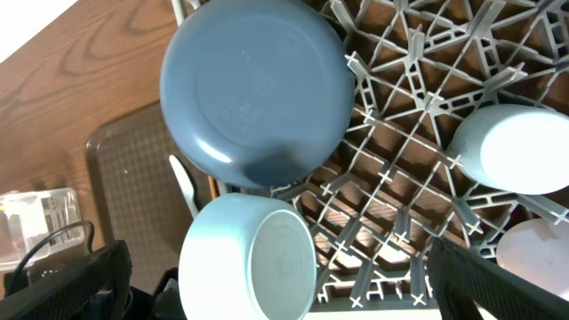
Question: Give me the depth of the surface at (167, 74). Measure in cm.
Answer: 25.2 centimetres.

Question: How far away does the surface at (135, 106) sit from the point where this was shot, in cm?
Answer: 48.4 centimetres.

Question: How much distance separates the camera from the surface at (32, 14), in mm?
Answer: 536 millimetres.

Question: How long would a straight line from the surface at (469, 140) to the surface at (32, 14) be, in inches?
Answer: 28.9 inches.

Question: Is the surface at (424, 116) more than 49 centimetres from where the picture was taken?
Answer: No.

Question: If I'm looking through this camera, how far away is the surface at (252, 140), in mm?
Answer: 256 millimetres.

